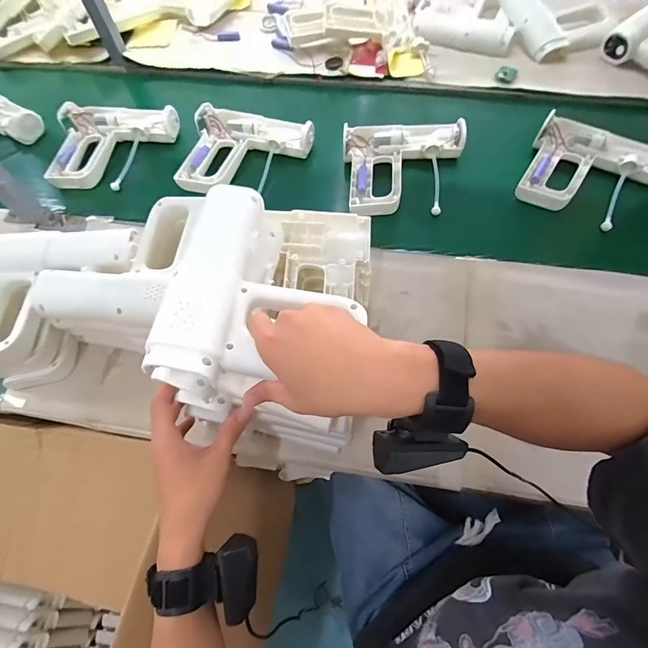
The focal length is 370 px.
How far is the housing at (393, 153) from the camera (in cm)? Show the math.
Edge pixels: (342, 146), (465, 146)
Real size: about 21.4 cm
Size in the image = 465 - 342 = 123 px
Distance from the camera = focal length * real size / size in the image = 370 * 21.4 / 123 = 64.4 cm
